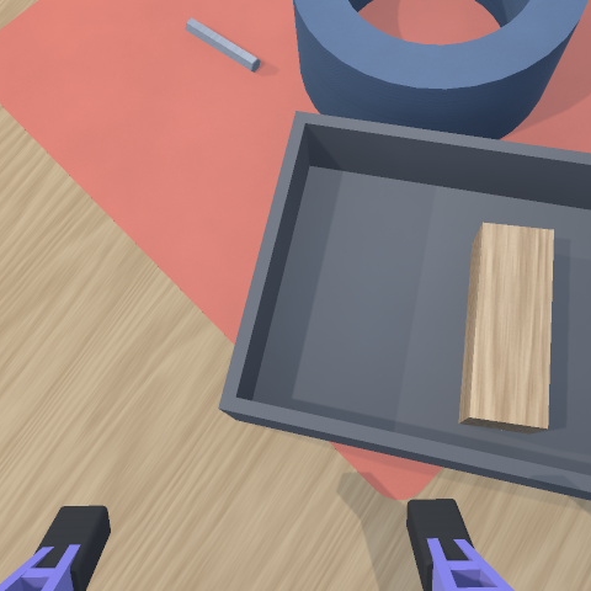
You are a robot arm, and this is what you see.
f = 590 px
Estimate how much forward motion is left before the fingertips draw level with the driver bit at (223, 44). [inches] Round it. 8 inches.
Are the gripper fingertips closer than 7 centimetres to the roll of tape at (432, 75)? No.
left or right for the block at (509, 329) Right.
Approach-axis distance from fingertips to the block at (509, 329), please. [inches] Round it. 4 inches.
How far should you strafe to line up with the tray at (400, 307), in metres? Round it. 0.05 metres right.
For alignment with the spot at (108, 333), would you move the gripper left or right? Left.
